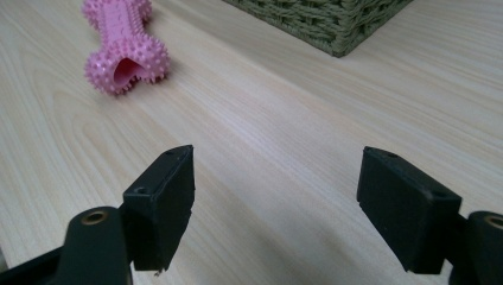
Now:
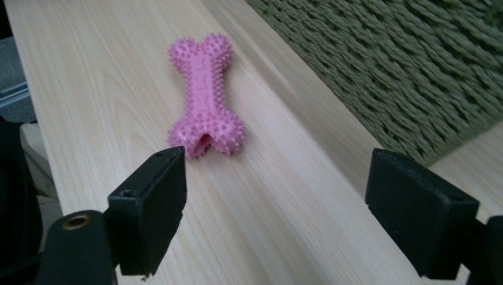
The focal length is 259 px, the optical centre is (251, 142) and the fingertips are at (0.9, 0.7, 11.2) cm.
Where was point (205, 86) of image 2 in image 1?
[120, 22]
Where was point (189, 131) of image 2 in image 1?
[104, 55]
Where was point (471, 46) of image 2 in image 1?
out of view
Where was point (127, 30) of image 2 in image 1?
[45, 15]
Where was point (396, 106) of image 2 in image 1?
out of view
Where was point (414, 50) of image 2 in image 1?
out of view
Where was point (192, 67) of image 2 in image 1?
[106, 12]
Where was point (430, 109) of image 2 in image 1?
out of view
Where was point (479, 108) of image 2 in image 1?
out of view
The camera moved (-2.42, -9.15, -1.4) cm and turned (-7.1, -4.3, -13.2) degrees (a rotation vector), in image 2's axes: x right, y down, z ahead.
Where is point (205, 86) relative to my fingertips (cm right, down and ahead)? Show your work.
Match in image 1: (120, 22)
Lens distortion: small
Without the rotation = (120, 22) rotated by (7.1, 4.3, 13.2) degrees = (170, -41)
Parallax in y = -41 - 86 = -127 px
Pixels from centre = -41 - 142 = -183 px
Depth = (focal length × move down - pixels from centre × move ahead) / parallax = (259 × (-9.15) - (-183) × (-1.4)) / (-127) = (-2369.85 - 256.2) / (-127) = -2626.05 / (-127) = 20.7 cm
Right of the camera = (x - centre x) × depth / focal length = (205 - 251) × 20.7 / 259 = -3.7 cm
Down from the camera = (y - centre y) × depth / focal length = (86 - 142) × 20.7 / 259 = -4.5 cm
Offset = (right, down, depth) - fingertips = (-3.7, -4.5, 20.7) - (0.9, 0.7, 11.2) = (-4.6, -5.2, 9.5) cm
Between the fingers? no
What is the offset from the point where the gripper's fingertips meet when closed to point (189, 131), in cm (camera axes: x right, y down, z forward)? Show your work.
Match in image 1: (104, 55)
Lens distortion: small
Without the rotation = (104, 55) rotated by (7.1, 4.3, 13.2) degrees = (148, -9)
Parallax in y = -9 - 131 = -140 px
Pixels from centre = -9 - 142 = -151 px
Depth = (focal length × move down - pixels from centre × move ahead) / parallax = (259 × (-9.15) - (-151) × (-1.4)) / (-140) = (-2369.85 - 211.4) / (-140) = -2581.25 / (-140) = 18.4 cm
Right of the camera = (x - centre x) × depth / focal length = (189 - 251) × 18.4 / 259 = -4.4 cm
Down from the camera = (y - centre y) × depth / focal length = (131 - 142) × 18.4 / 259 = -0.8 cm
Offset = (right, down, depth) - fingertips = (-4.4, -0.8, 18.4) - (0.9, 0.7, 11.2) = (-5.3, -1.5, 7.2) cm
Between the fingers? no
